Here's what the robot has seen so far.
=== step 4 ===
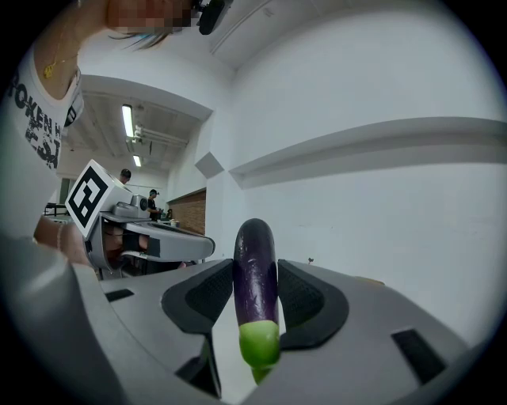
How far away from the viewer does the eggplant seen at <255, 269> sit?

about 4.0in

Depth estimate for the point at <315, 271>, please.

about 2.9in

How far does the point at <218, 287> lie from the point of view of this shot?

about 3.2in

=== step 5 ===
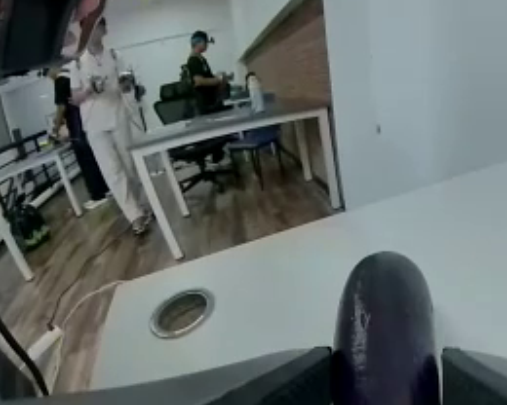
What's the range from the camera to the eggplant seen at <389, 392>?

about 3.1in

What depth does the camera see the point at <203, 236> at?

about 101.8in

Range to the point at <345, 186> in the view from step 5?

about 56.1in

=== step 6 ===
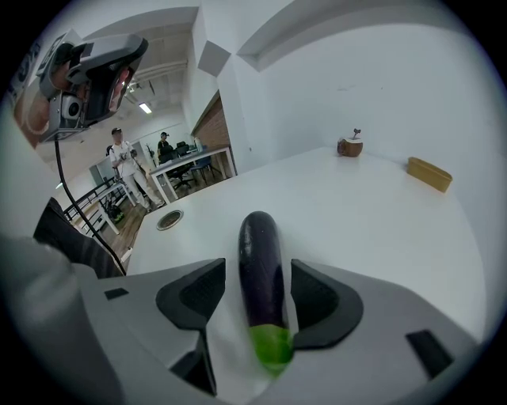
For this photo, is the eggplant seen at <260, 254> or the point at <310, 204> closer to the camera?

the eggplant seen at <260, 254>

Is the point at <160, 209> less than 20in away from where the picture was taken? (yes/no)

yes

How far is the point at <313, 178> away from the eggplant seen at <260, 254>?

about 10.1in

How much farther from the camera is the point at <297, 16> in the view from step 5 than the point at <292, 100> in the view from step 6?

65.2in

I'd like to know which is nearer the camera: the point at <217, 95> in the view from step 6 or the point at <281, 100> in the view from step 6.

the point at <281, 100> in the view from step 6

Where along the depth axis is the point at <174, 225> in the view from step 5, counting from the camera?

about 116.8in

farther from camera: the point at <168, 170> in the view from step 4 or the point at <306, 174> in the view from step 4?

the point at <168, 170> in the view from step 4

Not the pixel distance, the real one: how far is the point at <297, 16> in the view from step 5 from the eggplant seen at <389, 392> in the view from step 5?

about 106.5in

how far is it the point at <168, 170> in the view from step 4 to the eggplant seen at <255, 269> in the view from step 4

about 287.6in

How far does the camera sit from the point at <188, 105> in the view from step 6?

about 111.8in

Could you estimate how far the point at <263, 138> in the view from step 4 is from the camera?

about 31.3in

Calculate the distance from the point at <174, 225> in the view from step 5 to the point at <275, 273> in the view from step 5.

about 108.2in

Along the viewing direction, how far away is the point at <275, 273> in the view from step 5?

about 12.9in

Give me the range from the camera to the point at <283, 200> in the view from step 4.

about 32.7in

